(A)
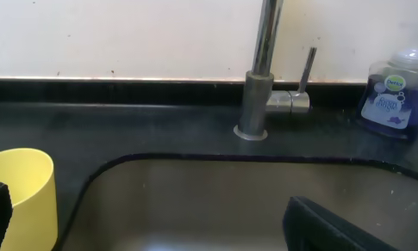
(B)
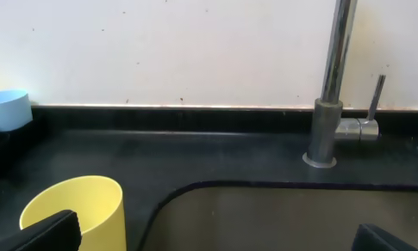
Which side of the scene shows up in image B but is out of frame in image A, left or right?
left
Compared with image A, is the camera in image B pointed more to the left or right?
left
